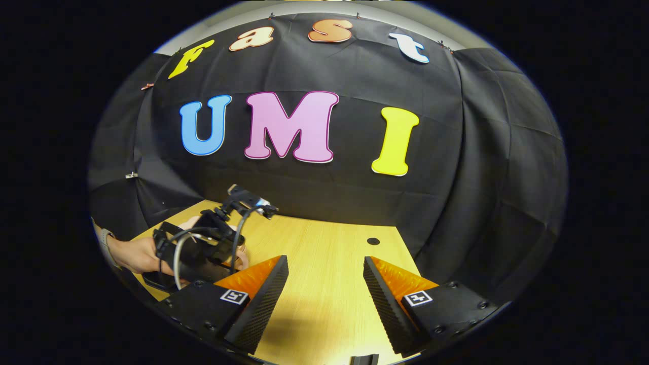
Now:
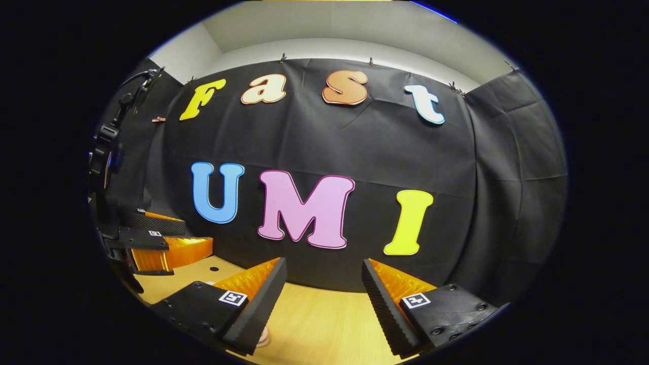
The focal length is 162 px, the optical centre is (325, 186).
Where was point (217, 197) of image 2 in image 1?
[205, 129]
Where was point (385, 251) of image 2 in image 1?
[373, 168]
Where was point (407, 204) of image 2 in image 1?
[392, 120]
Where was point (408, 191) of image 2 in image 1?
[393, 108]
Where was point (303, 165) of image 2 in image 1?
[288, 85]
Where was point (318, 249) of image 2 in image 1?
[305, 164]
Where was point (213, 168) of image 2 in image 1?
[201, 104]
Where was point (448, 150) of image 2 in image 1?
[433, 83]
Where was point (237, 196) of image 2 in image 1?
[224, 123]
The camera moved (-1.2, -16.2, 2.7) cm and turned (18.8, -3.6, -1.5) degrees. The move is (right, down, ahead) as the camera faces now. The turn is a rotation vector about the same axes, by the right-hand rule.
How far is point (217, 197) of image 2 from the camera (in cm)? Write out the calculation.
In image 1: (205, 129)
Lens distortion: too large to triangulate
Depth by eye ≈ 60.4 cm
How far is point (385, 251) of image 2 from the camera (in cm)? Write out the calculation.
In image 1: (373, 168)
Lens distortion: too large to triangulate
Depth by eye ≈ 55.5 cm
